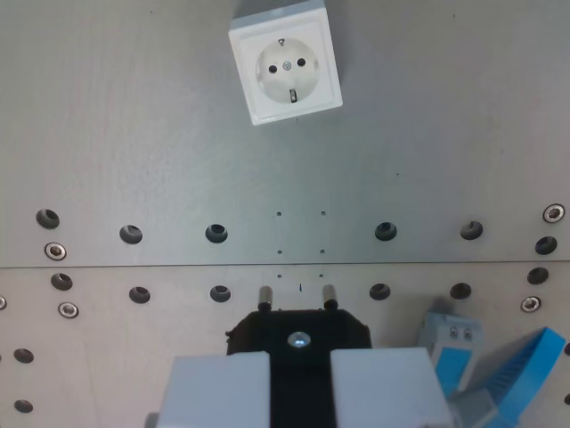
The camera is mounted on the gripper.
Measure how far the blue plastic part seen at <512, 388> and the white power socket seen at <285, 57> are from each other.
36.1 centimeters.

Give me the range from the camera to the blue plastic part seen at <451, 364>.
46.2 centimeters.

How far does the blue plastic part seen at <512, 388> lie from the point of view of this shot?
49.3 centimeters.

